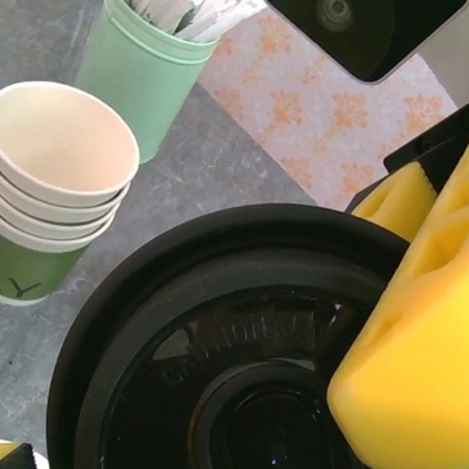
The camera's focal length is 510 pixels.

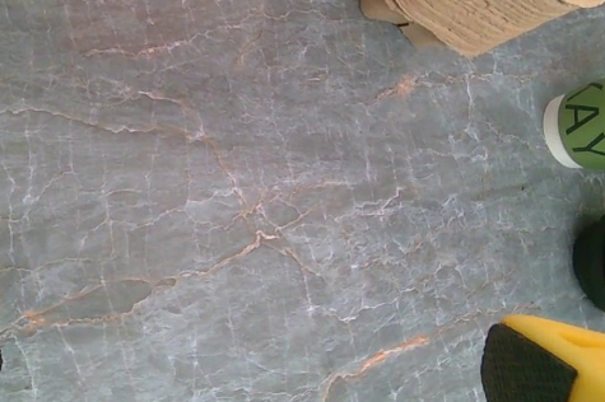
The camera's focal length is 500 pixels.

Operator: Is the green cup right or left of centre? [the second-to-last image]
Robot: left
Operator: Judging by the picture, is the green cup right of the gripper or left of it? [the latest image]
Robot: right
